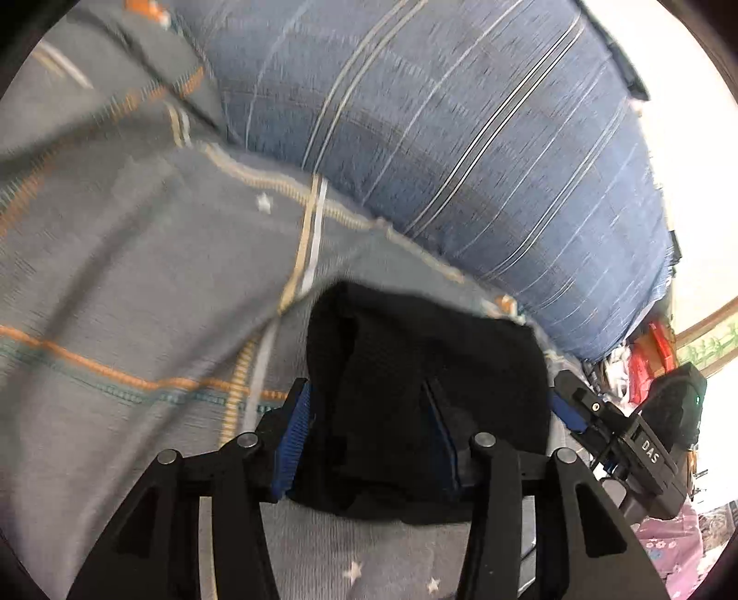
closer to viewer the spot at <407, 149> vs the spot at <549, 268> = the spot at <407, 149>
nearer the camera, the spot at <150, 178> or the spot at <599, 254> = the spot at <150, 178>
which nearer the spot at <182, 261> vs the spot at <495, 262> = the spot at <182, 261>
